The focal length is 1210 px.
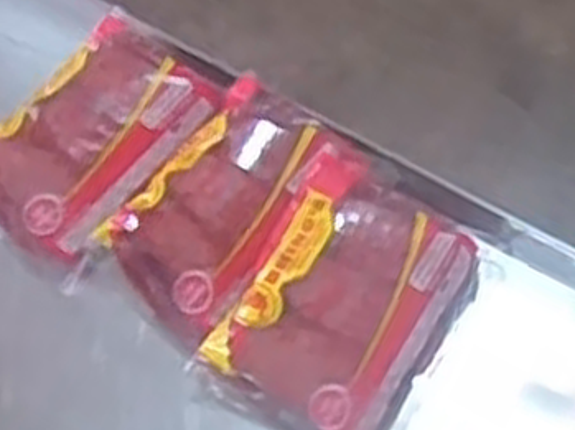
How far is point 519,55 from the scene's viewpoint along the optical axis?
1593mm

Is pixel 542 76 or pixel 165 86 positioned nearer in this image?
pixel 165 86

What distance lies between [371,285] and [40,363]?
18.8 cm

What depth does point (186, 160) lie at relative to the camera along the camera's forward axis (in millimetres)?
652

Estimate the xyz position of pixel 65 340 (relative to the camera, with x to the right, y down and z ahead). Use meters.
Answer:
(-0.119, 0.067, 0.673)

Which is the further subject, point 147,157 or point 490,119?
point 490,119

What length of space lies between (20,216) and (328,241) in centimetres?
17.2

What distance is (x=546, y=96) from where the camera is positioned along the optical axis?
61.88 inches

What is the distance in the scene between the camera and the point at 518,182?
156.9 centimetres

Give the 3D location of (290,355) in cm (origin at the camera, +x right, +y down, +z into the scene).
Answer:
(0.2, 6.9, 61.0)

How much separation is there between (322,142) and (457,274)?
103 millimetres

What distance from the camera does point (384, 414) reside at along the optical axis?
610mm

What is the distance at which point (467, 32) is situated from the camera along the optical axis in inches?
63.49

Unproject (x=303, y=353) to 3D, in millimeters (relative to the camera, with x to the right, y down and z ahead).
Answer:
(8, 68, 609)

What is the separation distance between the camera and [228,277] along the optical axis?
0.64m

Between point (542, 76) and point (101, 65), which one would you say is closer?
point (101, 65)

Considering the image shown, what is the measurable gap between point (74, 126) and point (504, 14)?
1.04 m

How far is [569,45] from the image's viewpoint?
1.59 metres

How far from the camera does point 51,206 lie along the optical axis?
67.0 centimetres

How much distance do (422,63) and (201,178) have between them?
3.329 feet

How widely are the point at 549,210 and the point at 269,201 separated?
0.96 meters
